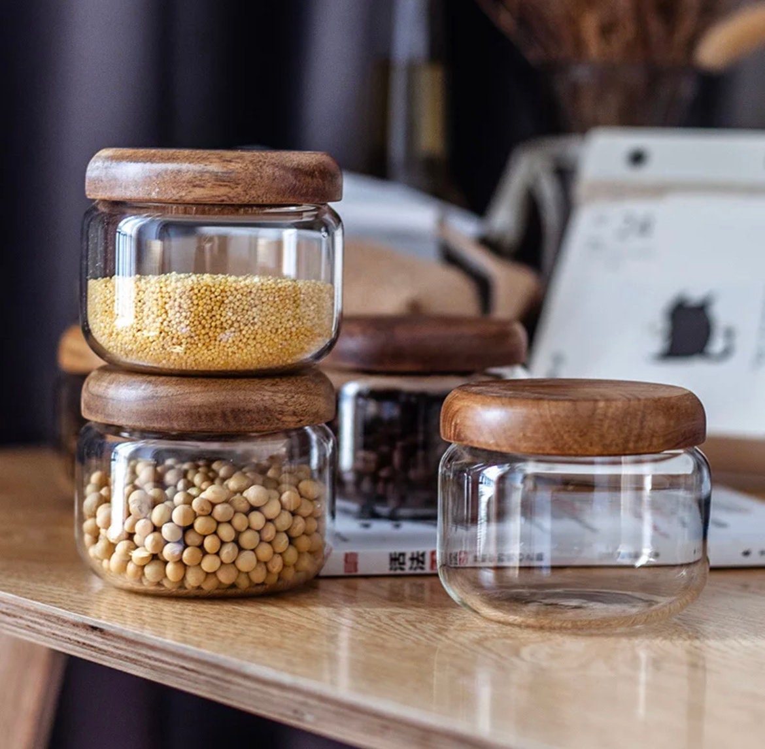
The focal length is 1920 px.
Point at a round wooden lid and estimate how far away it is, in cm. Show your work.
Pixel: (574, 416)
Opposite edges: (441, 414), (705, 418)
Size in the image = √((705 − 441)² + (418 − 414)²) = 264 px
True size ≈ 9.3 cm
Distance from the camera = focal length × true size ÷ size in the image = 1920 × 9.3 ÷ 264 = 67.6 cm
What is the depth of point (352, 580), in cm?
77.3
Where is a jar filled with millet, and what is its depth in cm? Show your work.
Pixel: (211, 259)
Opposite edges: (82, 263), (340, 259)
Size in the image = √((340 − 82)² + (263 − 259)²) = 258 px
True size ≈ 9.7 cm
Distance from the camera = focal length × true size ÷ size in the image = 1920 × 9.7 ÷ 258 = 72.2 cm
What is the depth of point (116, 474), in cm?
73.1
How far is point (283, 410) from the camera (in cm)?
72.5
